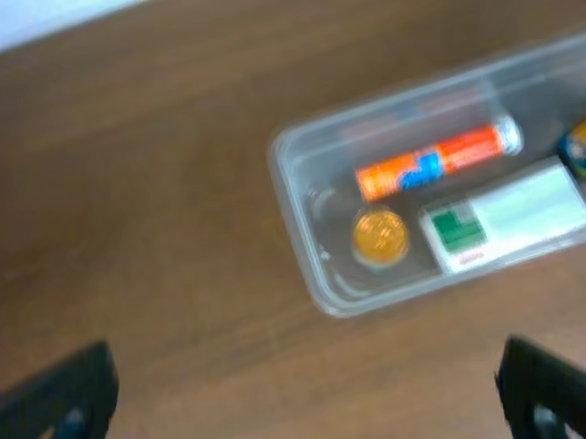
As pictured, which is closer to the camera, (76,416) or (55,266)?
(76,416)

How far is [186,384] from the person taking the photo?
0.335 metres

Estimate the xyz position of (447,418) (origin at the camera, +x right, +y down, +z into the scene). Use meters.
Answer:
(0.119, 0.154, 0.299)

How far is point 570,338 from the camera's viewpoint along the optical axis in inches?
11.85

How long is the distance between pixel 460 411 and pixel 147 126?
15.39 inches

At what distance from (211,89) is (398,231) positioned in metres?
0.250

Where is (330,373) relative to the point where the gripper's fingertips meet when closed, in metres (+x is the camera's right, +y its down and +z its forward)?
(0.027, 0.092, 0.226)

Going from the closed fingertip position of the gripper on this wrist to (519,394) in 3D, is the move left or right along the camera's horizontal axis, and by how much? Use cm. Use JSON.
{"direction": "right", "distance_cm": 4.6}

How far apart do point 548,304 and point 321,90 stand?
0.282 m

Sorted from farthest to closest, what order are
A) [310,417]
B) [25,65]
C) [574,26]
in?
[25,65] > [574,26] > [310,417]

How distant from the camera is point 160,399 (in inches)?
13.18

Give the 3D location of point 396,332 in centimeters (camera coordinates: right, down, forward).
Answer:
(8.5, 9.3, 32.3)

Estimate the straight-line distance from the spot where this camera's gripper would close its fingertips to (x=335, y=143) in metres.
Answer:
0.236

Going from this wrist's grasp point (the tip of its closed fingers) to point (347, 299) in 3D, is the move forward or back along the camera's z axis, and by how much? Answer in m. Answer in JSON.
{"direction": "forward", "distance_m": 0.241}

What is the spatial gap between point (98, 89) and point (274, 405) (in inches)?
14.64

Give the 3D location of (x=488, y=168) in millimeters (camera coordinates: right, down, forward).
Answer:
(177, -46, 349)

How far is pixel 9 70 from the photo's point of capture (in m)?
0.466

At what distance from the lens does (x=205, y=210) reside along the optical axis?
0.380m

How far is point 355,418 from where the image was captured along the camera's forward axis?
30.8 cm

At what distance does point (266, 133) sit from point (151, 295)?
18.7 centimetres

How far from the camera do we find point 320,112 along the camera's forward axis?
0.392 m

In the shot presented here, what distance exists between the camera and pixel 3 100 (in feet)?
1.488

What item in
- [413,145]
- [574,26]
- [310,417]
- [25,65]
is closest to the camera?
[310,417]

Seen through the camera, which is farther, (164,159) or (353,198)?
(164,159)

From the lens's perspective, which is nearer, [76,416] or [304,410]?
[76,416]

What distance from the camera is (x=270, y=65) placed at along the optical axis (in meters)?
0.417

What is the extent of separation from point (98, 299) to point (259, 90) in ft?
0.833
